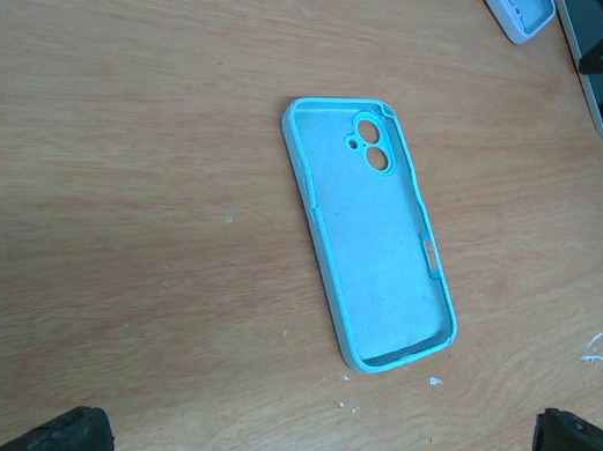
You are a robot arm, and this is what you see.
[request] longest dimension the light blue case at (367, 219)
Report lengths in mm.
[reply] about 152 mm
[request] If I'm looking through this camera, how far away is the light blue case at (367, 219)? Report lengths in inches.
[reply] about 10.1 in
